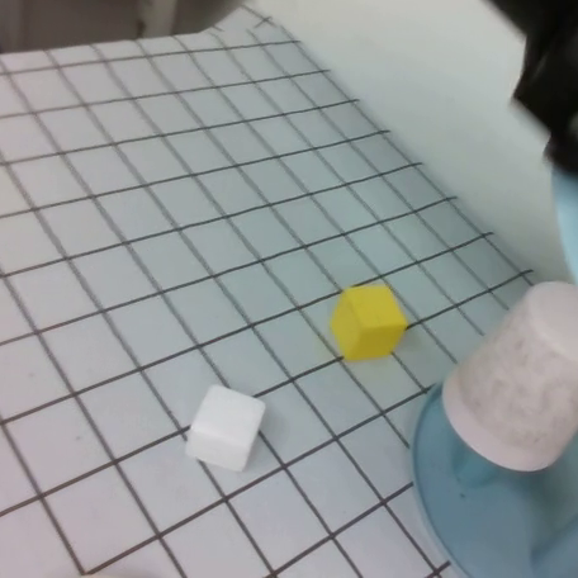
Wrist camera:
Width of the white box please. Answer in m. Return JSON.
=> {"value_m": 0.032}
